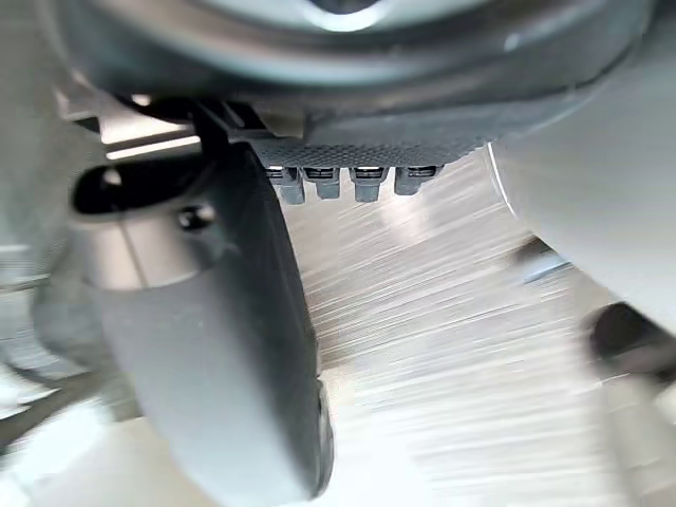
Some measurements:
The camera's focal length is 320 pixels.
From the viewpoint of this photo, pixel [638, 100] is 14.7 cm away.
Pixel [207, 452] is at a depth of 6.6 cm.
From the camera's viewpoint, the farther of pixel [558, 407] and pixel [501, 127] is pixel [558, 407].
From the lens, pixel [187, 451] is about 6.5 cm away.
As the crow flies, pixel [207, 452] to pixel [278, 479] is 1.9 cm.
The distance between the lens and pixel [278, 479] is 7.4 cm.
